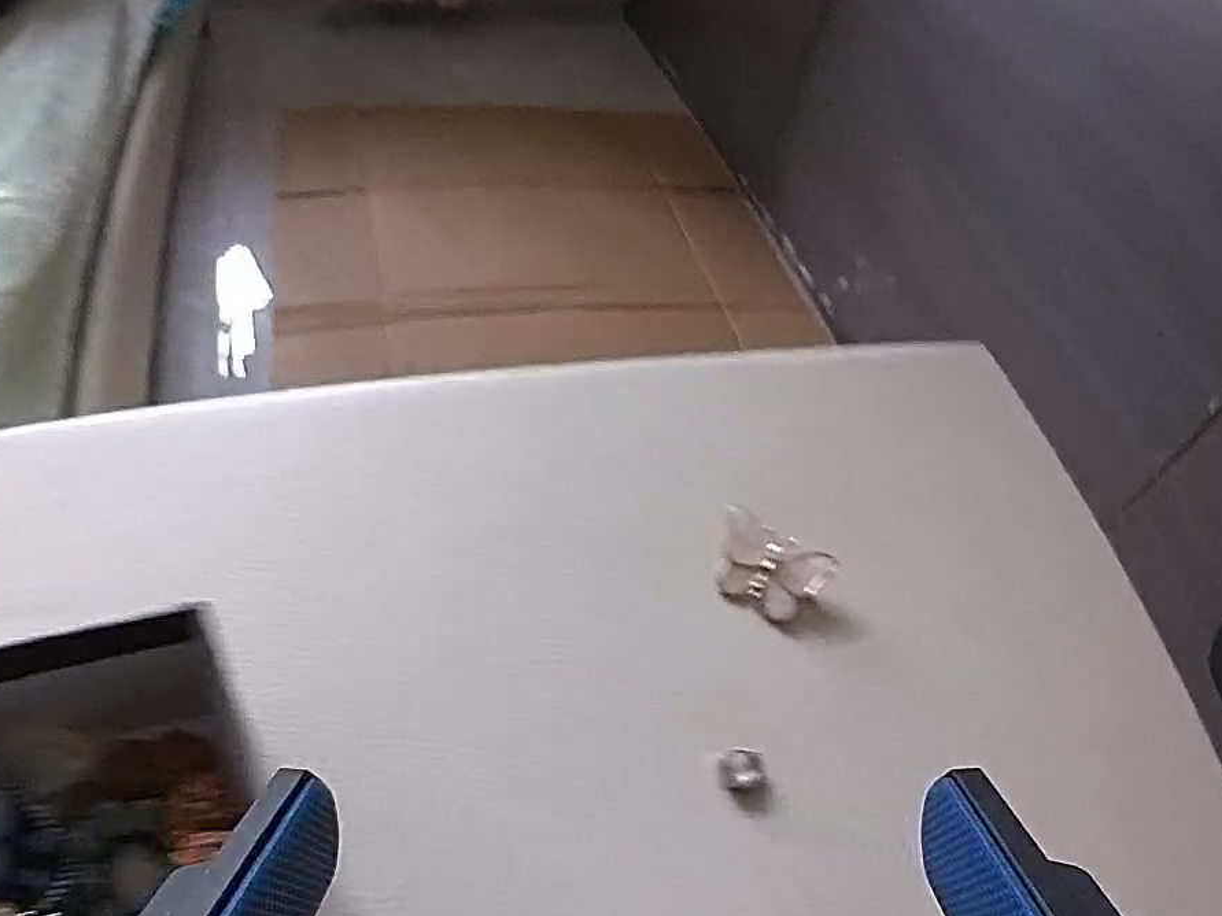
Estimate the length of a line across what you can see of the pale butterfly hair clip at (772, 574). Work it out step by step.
Real size ≈ 3.7 cm
Endpoints: (720, 547), (819, 599)
Size in pixels = √((819 - 720)² + (599 - 547)²) = 112 px
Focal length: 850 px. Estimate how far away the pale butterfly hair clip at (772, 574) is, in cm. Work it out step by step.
Depth = focal length · real size / size in pixels = 850 · 3.7 / 112 = 28.1 cm
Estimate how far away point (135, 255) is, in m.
0.591
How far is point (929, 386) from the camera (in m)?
0.345
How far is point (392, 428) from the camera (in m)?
0.271
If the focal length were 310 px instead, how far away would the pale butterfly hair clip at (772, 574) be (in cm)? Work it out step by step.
Depth = focal length · real size / size in pixels = 310 · 3.7 / 112 = 10.2 cm
